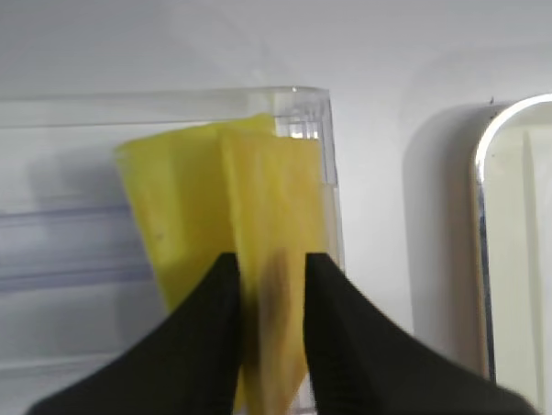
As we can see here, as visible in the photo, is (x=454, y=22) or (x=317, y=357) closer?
(x=317, y=357)

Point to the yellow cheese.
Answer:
(275, 194)

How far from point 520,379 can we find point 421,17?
0.548ft

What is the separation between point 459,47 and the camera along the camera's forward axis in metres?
0.20

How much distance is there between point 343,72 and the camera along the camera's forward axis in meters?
0.20

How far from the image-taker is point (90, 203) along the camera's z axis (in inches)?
7.93

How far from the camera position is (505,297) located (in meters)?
0.21

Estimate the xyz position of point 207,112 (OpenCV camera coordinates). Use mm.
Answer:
(-30, -42, 198)

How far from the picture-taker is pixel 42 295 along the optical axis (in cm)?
20.5

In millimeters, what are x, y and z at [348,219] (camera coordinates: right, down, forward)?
(33, 5, 203)

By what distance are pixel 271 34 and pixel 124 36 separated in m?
0.07

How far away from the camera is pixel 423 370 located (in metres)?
0.07

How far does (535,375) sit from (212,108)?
0.19 meters

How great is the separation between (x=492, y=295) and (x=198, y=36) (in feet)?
0.57

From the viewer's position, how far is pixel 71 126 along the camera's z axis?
0.20 meters

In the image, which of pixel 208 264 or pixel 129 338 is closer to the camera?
pixel 208 264

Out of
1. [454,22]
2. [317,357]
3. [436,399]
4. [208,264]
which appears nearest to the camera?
[436,399]

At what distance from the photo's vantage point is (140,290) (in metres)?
0.21
